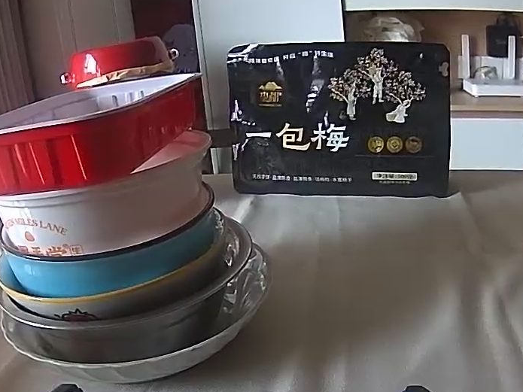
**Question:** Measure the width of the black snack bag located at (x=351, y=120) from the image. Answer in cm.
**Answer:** 16.2

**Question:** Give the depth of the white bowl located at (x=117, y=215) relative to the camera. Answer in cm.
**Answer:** 29.2

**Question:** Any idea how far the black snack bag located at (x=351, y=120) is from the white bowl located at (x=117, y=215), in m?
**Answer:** 0.355

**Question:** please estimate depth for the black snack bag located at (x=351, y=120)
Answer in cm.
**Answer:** 57.1

